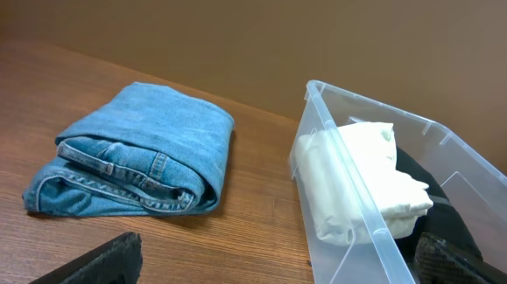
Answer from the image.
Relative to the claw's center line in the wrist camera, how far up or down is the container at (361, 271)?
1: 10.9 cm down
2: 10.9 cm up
1
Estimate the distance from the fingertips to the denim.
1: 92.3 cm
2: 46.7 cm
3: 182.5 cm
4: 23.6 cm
4
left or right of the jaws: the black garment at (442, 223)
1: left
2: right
2
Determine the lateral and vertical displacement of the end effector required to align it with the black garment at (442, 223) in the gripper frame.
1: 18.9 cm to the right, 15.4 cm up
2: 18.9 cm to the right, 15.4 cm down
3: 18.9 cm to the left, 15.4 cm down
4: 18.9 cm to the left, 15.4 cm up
2
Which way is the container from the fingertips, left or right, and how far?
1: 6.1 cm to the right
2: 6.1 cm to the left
1
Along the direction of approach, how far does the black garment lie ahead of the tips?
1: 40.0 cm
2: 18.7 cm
2
